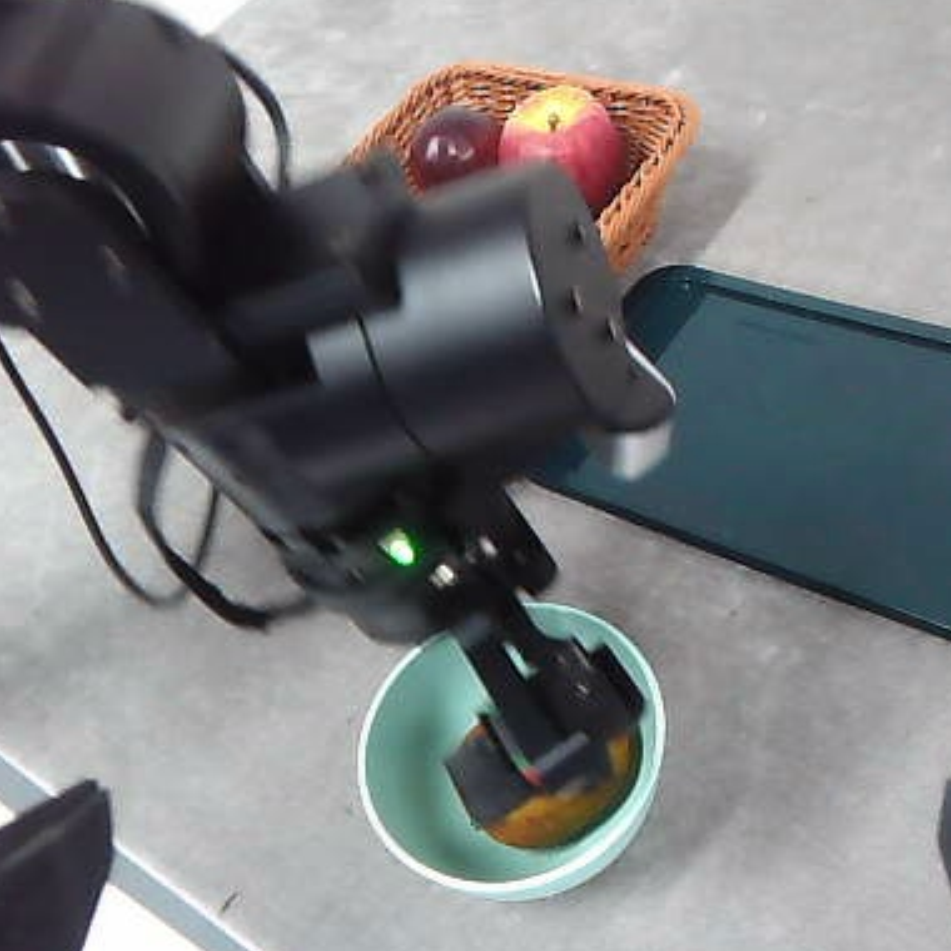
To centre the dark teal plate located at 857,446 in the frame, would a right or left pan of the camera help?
right
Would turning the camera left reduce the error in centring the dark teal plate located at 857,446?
no
